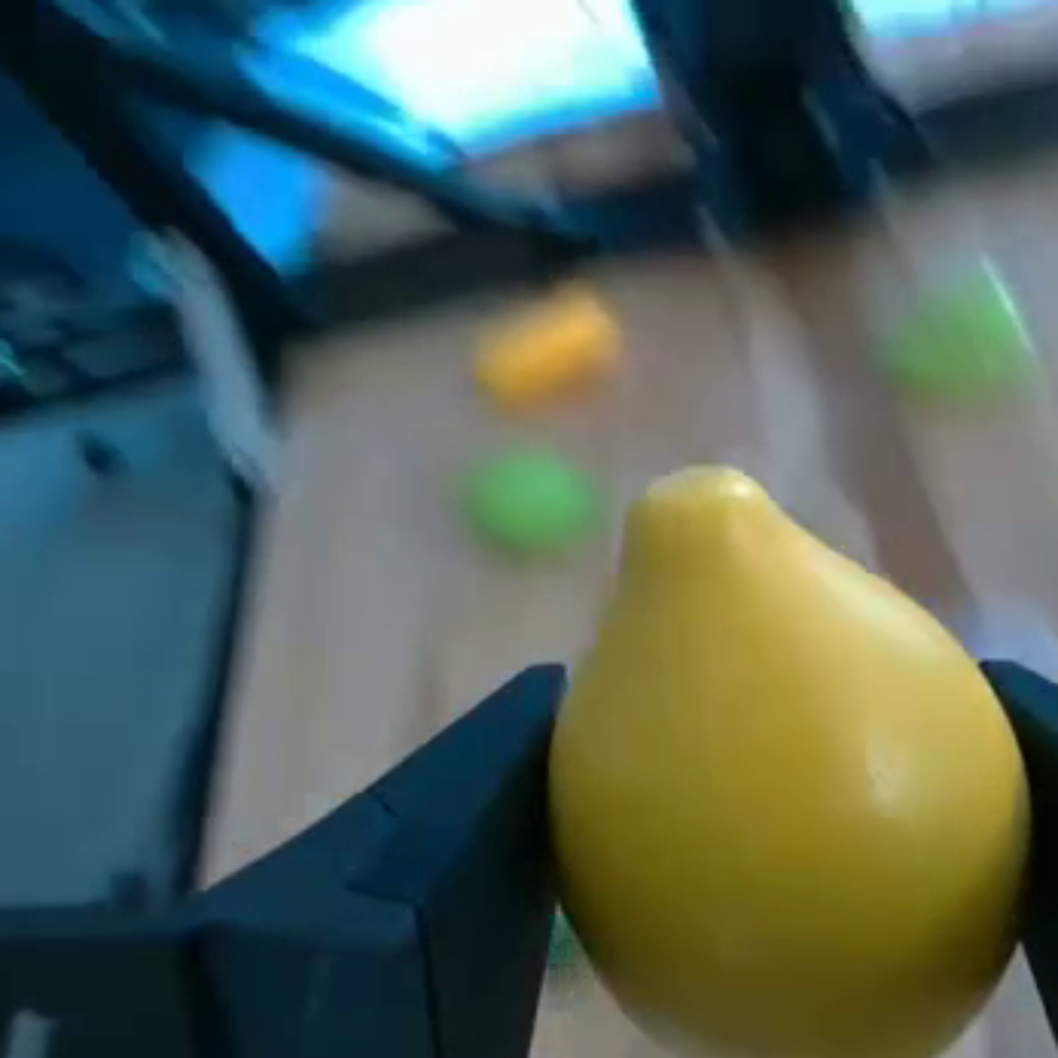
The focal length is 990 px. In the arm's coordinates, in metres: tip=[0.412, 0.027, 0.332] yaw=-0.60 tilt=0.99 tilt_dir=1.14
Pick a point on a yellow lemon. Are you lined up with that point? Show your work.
Yellow lemon: pixel (785, 775)
Where the gripper would land, going straight down: (775, 708)
Gap right in the picture ≈ 0.004 m
Gap up in the picture ≈ -0.019 m
Picture right, in the arm's axes = (cos(yaw), sin(yaw)) = (cos(-0.60), sin(-0.60)) = (0.825, -0.565)
Picture up, in the arm's axes = (-sin(yaw), cos(yaw)) = (0.565, 0.825)
Move = gap right × picture right + gap up × picture up = 0.004 × (0.825, -0.565) + (-0.019) × (0.565, 0.825) = (-0.007, -0.018) m
Goal = tip + move = (0.412, 0.027) + (-0.007, -0.018) = (0.405, 0.009) m
Length of the move = √((-0.007)² + (-0.018)²) = 0.019 m
Lined up (within 0.02 m)? 0.019 < 0.02, so yes
